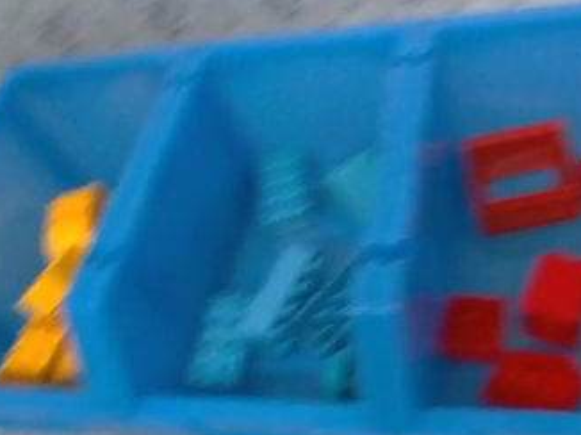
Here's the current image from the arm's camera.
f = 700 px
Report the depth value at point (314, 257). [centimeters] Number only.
43.5

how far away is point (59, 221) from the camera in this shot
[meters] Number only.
0.517

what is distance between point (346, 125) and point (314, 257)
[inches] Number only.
4.0

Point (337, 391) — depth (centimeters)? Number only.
37.9

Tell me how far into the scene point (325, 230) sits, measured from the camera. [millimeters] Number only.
482

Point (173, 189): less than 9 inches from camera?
no

